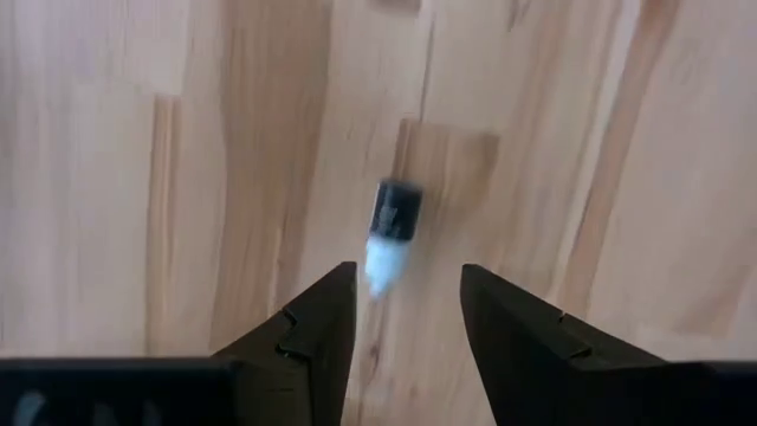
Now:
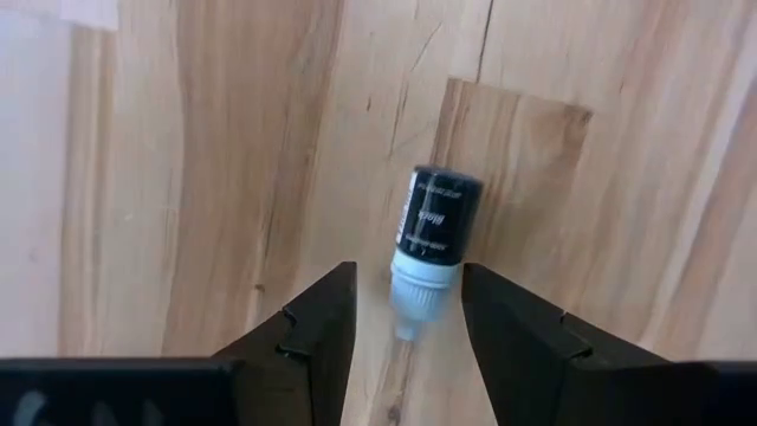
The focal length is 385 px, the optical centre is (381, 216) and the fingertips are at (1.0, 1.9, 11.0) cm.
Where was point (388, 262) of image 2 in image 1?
[367, 241]
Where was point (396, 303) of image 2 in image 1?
[372, 269]
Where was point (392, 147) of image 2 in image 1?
[365, 164]
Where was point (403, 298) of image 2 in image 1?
[376, 266]
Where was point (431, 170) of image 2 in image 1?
[389, 184]
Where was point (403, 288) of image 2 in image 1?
[376, 260]
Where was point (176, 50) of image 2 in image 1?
[220, 107]
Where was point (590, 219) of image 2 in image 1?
[505, 208]
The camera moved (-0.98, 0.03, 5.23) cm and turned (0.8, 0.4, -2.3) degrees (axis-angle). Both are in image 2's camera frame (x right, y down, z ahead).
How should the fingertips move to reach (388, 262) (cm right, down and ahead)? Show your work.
Match in image 1: (367, 241)
Lens distortion: small
Without the rotation = (367, 241) rotated by (-0.8, -0.4, 2.3) degrees = (363, 246)
Disparity in x = 363 − 388 = -25 px
Pixels from centre = 363 − 381 = -18 px
Depth = (focal length × move right − pixels from centre × move ahead) / disparity = (385 × (-0.98) − (-18) × 5.23) / (-25) = (-377.3 − (-94.14)) / (-25) = -283.16 / (-25) = 11.3 cm
Right of the camera = (x − centre x) × depth / focal length = (388 − 381) × 11.3 / 385 = 0.2 cm
Down from the camera = (y − centre y) × depth / focal length = (262 − 216) × 11.3 / 385 = 1.4 cm
Offset = (right, down, depth) − fingertips = (0.2, 1.4, 11.3) − (1.0, 1.9, 11.0) = (-0.8, -0.5, 0.3) cm
Is that point where the fingertips would close? maybe
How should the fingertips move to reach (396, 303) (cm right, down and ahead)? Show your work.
Match in image 1: (372, 269)
Lens distortion: small
Without the rotation = (372, 269) rotated by (-0.8, -0.4, 2.3) degrees = (367, 274)
Disparity in x = 367 − 396 = -29 px
Pixels from centre = 367 − 381 = -14 px
Depth = (focal length × move right − pixels from centre × move ahead) / disparity = (385 × (-0.98) − (-14) × 5.23) / (-29) = (-377.3 − (-73.22)) / (-29) = -304.08 / (-29) = 10.5 cm
Right of the camera = (x − centre x) × depth / focal length = (396 − 381) × 10.5 / 385 = 0.4 cm
Down from the camera = (y − centre y) × depth / focal length = (303 − 216) × 10.5 / 385 = 2.4 cm
Offset = (right, down, depth) − fingertips = (0.4, 2.4, 10.5) − (1.0, 1.9, 11.0) = (-0.6, 0.5, -0.5) cm
Is that point where the fingertips would close? yes
